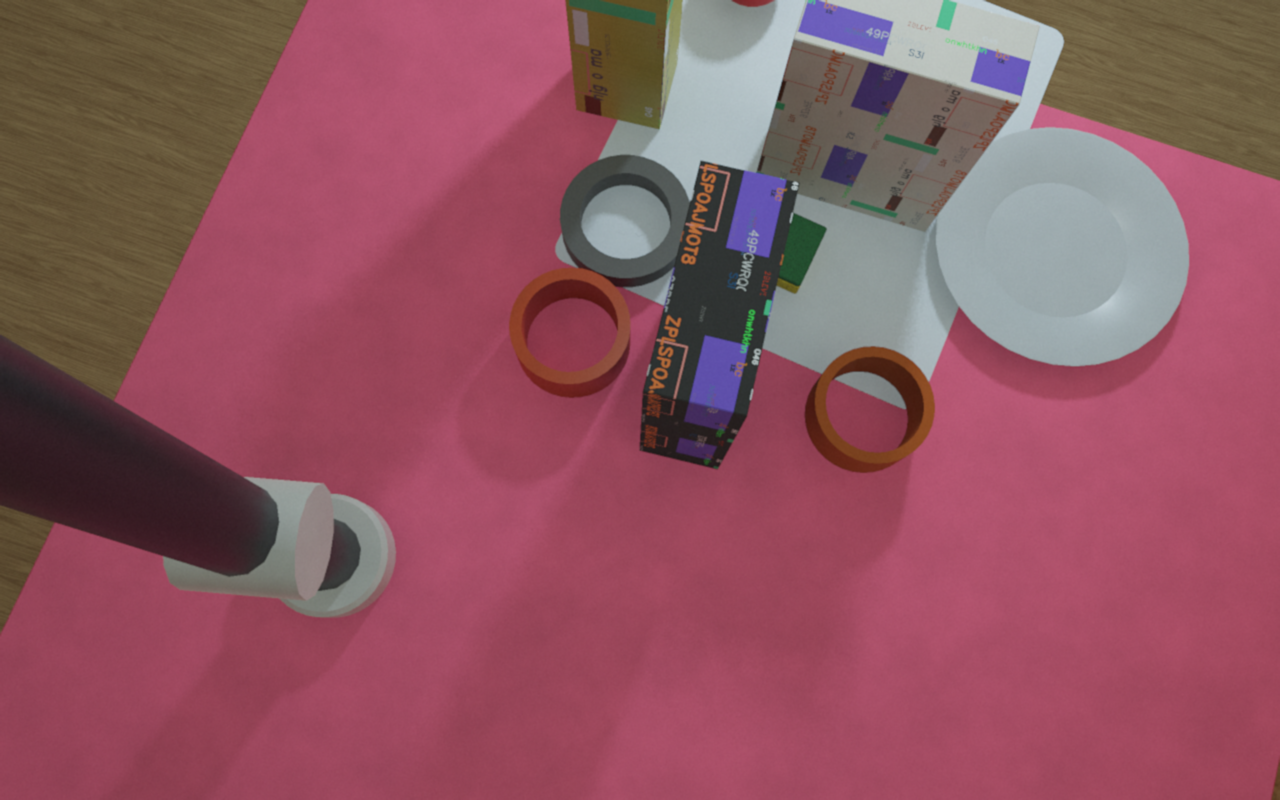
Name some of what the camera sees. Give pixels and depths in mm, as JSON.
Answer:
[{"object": "plate", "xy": [1063, 247], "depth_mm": 865}]

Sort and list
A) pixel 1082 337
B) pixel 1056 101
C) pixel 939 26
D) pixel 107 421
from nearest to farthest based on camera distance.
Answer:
pixel 107 421 → pixel 939 26 → pixel 1082 337 → pixel 1056 101

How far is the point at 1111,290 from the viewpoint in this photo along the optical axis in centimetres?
85.7

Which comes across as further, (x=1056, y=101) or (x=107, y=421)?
(x=1056, y=101)

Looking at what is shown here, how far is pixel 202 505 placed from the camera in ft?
1.60

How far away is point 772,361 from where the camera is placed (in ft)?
2.77

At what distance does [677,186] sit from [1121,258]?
381mm

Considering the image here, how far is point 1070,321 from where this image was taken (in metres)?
0.85

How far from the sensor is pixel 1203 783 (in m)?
0.78

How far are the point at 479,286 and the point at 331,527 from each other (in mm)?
276

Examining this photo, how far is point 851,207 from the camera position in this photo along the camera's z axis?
2.852ft

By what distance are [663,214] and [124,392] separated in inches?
18.47

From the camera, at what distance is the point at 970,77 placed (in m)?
0.66

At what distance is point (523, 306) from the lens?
2.636 feet

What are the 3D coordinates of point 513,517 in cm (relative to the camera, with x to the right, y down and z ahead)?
(-10.1, 9.4, 81.5)

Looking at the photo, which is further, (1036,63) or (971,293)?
(1036,63)

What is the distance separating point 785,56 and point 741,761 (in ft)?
1.96

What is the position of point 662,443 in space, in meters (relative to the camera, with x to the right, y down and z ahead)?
(0.017, 0.033, 0.771)
